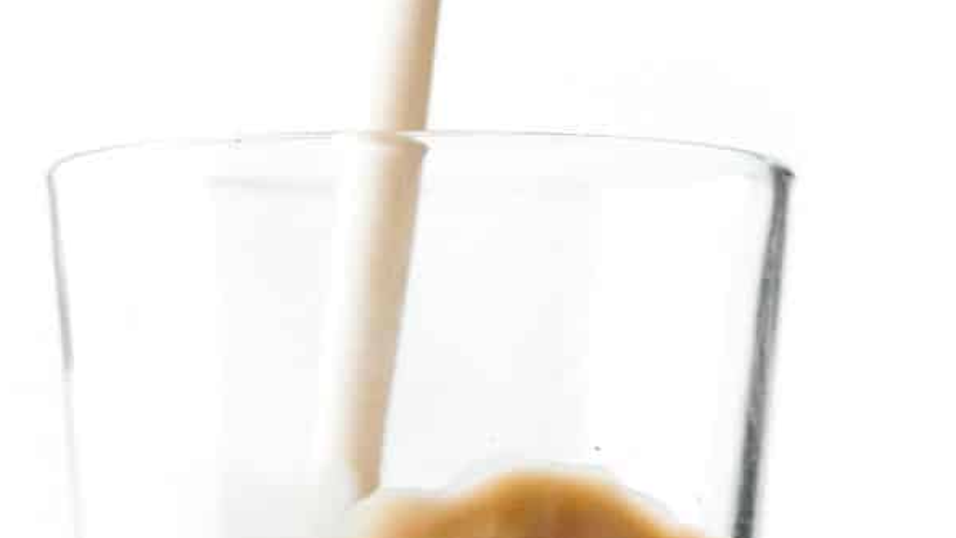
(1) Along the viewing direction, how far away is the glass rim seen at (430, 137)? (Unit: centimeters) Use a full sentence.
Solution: The range from the camera to the glass rim seen at (430, 137) is 45.2 cm.
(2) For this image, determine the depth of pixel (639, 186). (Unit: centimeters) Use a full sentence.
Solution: Pixel (639, 186) has a depth from the camera of 45.7 cm.
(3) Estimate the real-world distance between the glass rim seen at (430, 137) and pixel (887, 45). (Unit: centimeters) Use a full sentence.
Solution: As the crow flies, the glass rim seen at (430, 137) to pixel (887, 45) is 17.0 cm.
